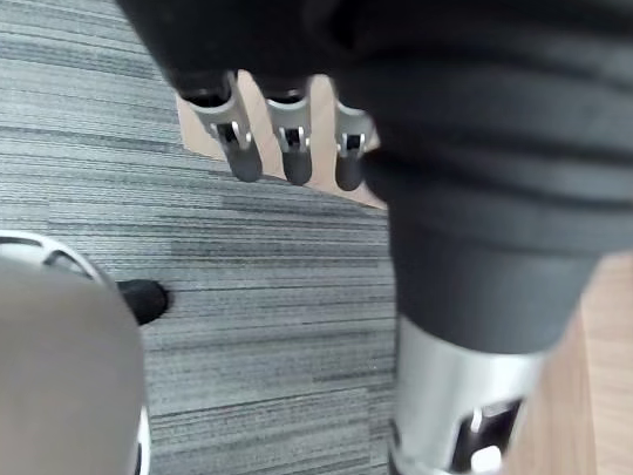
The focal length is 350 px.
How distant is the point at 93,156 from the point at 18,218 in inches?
4.97

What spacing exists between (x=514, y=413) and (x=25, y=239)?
29.2 centimetres

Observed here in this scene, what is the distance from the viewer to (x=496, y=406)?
71 millimetres

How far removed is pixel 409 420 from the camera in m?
0.079

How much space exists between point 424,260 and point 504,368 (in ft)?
0.086

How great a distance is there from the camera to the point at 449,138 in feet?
0.154

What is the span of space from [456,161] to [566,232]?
18 millimetres

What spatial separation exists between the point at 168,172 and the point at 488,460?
0.587 m

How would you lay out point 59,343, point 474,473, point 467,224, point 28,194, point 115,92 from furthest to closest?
point 115,92 → point 28,194 → point 59,343 → point 474,473 → point 467,224

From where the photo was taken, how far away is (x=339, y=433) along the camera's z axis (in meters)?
0.594

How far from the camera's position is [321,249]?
62.6 centimetres

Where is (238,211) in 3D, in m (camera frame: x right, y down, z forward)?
(-0.126, -0.042, 0.598)

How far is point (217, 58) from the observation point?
6.4 cm

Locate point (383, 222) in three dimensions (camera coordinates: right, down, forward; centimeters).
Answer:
(12.9, -3.0, 66.6)

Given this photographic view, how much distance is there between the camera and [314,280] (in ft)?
2.020

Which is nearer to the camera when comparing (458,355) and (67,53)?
(458,355)

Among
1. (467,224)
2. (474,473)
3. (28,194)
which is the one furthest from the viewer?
(28,194)

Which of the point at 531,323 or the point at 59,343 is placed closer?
the point at 531,323

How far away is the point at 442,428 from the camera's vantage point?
0.251 feet

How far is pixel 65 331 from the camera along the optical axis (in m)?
0.175

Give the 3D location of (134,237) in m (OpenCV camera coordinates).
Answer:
(-0.268, 0.000, 0.555)

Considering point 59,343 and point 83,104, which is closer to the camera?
point 59,343
